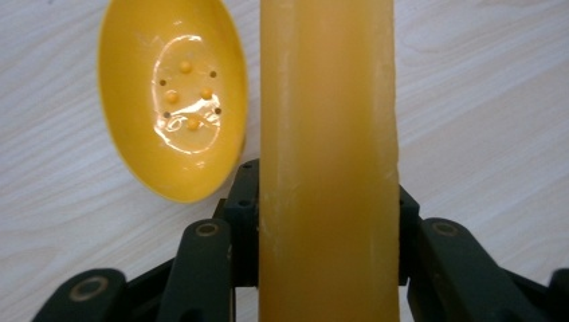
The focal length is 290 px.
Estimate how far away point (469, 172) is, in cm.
22.5
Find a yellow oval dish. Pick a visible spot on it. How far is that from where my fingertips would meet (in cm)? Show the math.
Where the fingertips would meet: pixel (309, 180), depth ≈ 11.4 cm
Yellow oval dish: pixel (172, 74), depth ≈ 16.7 cm
Forward = object depth - fingertip depth = 16.7 - 11.4 = 5.3 cm
Right of the fingertips ≈ -7.4 cm
Down from the fingertips ≈ -5.7 cm
Straight-line distance = √(forward² + right² + down²) = √(5.3² + (-7.4)² + (-5.7)²) = 10.7 cm
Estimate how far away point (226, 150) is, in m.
0.16
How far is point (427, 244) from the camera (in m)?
0.07
